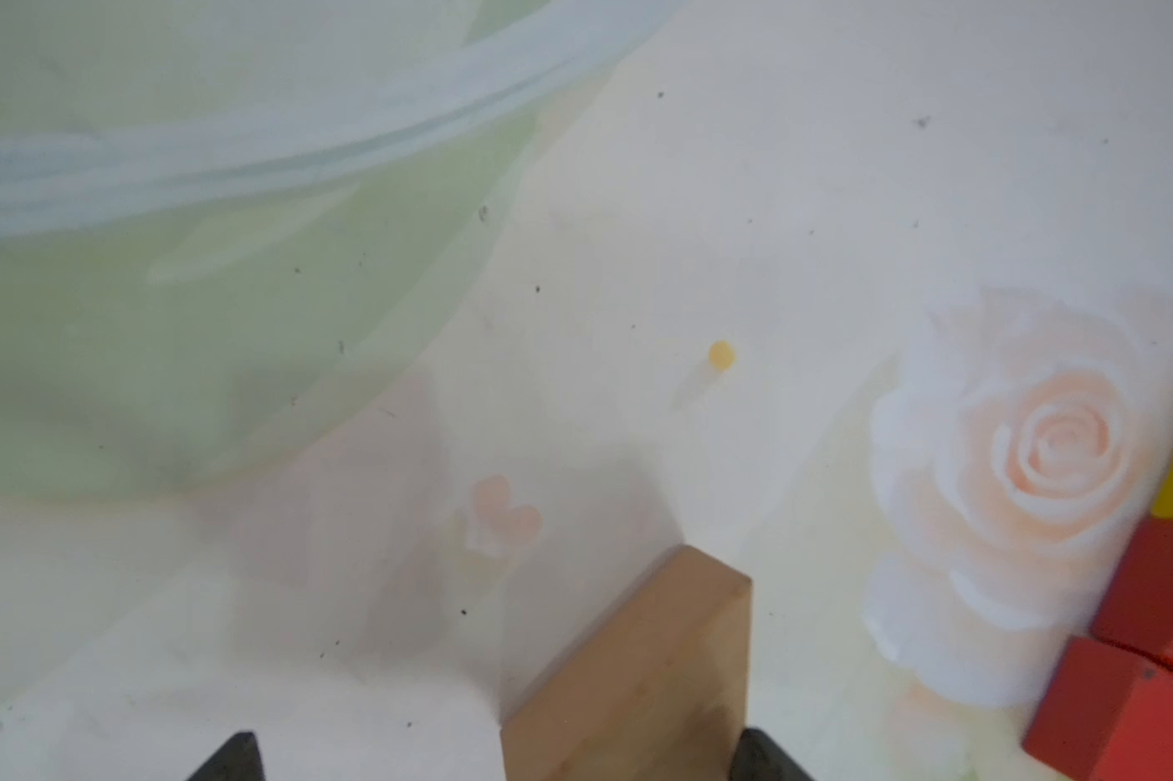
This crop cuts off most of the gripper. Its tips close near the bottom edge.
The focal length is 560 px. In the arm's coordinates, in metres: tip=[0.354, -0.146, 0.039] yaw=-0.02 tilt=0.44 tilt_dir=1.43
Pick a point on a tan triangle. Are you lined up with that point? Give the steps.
Tan triangle: pixel (630, 709)
Where the gripper would land: (497, 685)
Error right in the image: about 0.023 m
Error up in the image: about 0.006 m (measured parallel to the ground, though from here the point appears below the landing spot)
Image right, in the arm's axes = (cos(yaw), sin(yaw)) = (cos(-0.02), sin(-0.02)) = (1.000, -0.020)
Image up, in the arm's axes = (-sin(yaw), cos(yaw)) = (0.020, 1.000)
Move = error right * image right + error up * image up = 0.023 * (1.000, -0.020) + 0.006 * (0.020, 1.000) = (0.023, 0.006) m
Goal = tip + move = (0.354, -0.146) + (0.023, 0.006) = (0.377, -0.140) m
Distance to move = sqrt(0.023^2 + 0.006^2) = 0.024 m
Lined up (within 0.02 m)? 0.024 >= 0.02, so no
